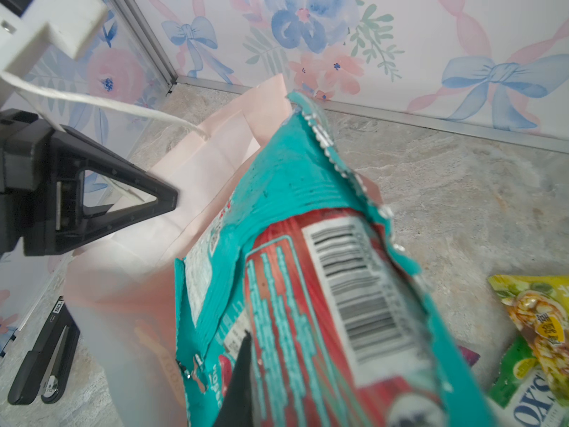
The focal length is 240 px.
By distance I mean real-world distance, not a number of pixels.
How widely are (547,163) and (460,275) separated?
0.711 feet

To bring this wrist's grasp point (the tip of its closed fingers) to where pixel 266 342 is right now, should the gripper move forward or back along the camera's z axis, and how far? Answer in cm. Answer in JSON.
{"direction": "back", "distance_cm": 2.9}

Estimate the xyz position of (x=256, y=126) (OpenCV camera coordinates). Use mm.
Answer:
(-24, -67, 195)

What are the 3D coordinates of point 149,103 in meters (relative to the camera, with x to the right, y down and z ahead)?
(-0.366, -0.278, 0.617)

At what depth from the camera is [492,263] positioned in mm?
356

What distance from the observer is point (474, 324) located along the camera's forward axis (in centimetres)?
33.3

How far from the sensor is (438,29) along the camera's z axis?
1.176ft

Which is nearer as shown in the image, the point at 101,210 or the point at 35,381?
the point at 101,210

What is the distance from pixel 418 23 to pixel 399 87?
0.099 m

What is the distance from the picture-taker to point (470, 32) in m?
0.350

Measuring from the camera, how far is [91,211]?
158 mm

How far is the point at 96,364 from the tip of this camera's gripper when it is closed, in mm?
455

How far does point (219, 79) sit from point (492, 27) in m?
0.512

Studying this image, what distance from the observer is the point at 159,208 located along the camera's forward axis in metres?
0.174

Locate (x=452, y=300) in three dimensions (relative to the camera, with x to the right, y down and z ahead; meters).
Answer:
(0.226, 0.110, 0.346)

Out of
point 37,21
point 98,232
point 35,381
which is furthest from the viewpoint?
point 35,381

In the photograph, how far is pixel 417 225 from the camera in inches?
15.27

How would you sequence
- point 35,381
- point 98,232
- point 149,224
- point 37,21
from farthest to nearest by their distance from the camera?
point 35,381 → point 149,224 → point 98,232 → point 37,21

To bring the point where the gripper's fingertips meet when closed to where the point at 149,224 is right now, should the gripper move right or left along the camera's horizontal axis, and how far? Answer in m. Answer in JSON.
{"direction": "left", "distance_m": 0.097}

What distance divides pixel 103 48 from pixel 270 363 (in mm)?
680

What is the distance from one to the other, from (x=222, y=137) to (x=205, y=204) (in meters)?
0.053

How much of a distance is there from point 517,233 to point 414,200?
13.2 cm

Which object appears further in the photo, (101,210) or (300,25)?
(300,25)

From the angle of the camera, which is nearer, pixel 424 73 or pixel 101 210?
pixel 101 210

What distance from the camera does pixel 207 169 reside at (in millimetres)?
188

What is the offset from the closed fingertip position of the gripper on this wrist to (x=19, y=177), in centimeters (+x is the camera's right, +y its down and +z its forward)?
(-10.8, -6.6, 0.3)

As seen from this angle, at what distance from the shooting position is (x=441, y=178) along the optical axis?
1.344 feet
